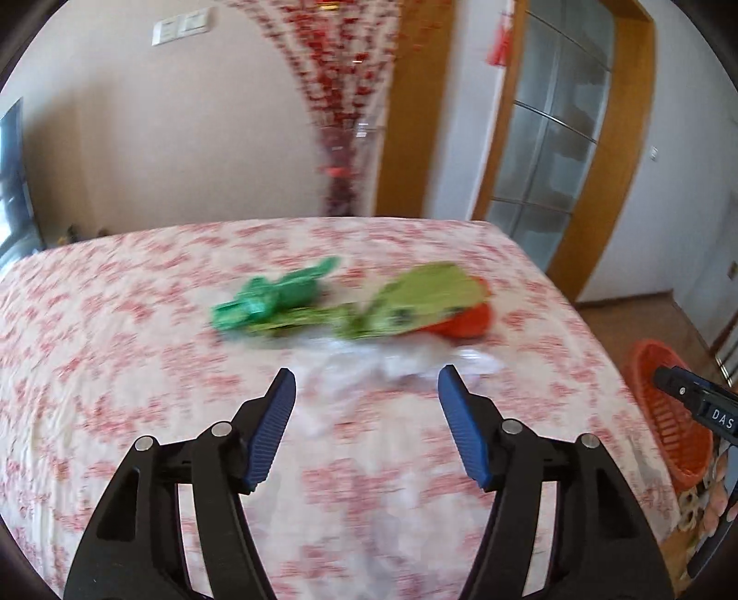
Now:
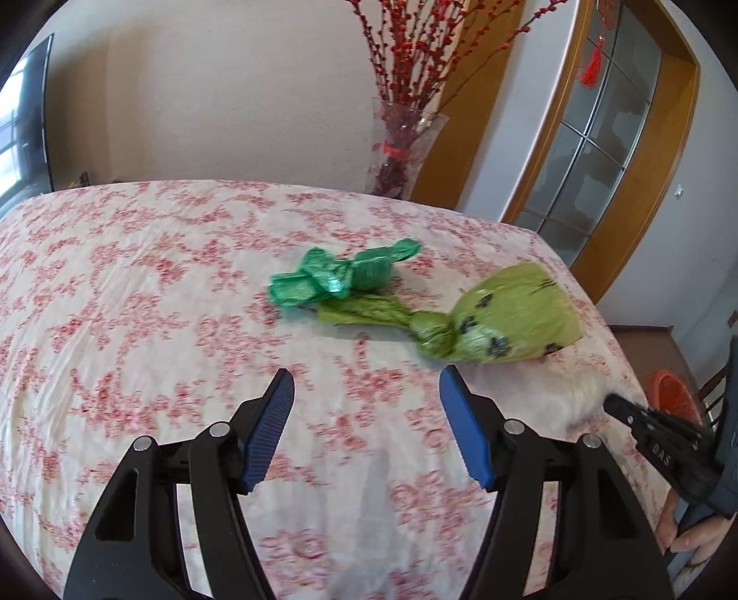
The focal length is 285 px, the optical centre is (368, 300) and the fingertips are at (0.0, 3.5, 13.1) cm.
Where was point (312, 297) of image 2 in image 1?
[242, 320]
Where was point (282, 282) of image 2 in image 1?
[220, 310]
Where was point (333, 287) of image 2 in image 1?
[254, 309]
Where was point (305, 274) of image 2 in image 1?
[236, 302]
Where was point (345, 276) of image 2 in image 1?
[267, 299]
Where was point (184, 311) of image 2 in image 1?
[154, 343]
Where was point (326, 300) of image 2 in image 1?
[256, 320]
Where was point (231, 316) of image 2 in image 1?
[187, 343]
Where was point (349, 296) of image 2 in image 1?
[274, 314]
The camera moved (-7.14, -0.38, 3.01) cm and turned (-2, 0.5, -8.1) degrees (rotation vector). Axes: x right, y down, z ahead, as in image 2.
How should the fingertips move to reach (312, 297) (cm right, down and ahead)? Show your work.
Match in image 1: (242, 320)
Lens distortion: too large to triangulate
Depth: about 20.0 cm
Right of the camera = (x - centre x) * depth / focal length = (312 - 368) * 20.0 / 285 = -3.9 cm
Down from the camera = (y - centre y) * depth / focal length = (297 - 300) * 20.0 / 285 = -0.2 cm
From the fingertips = (right, down, depth) - fingertips = (-3.9, -0.2, 20.0) - (0.0, 3.5, 13.1) = (-3.9, -3.7, 6.9) cm
Between the fingers? no
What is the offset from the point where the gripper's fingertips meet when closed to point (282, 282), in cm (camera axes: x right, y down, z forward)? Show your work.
Match in image 1: (220, 310)
Lens distortion: too large to triangulate
Depth: about 20.0 cm
Right of the camera: about -6.2 cm
Down from the camera: about -1.3 cm
From the fingertips = (right, down, depth) - fingertips = (-6.2, -1.3, 20.0) - (0.0, 3.5, 13.1) = (-6.2, -4.8, 6.9) cm
Between the fingers? no
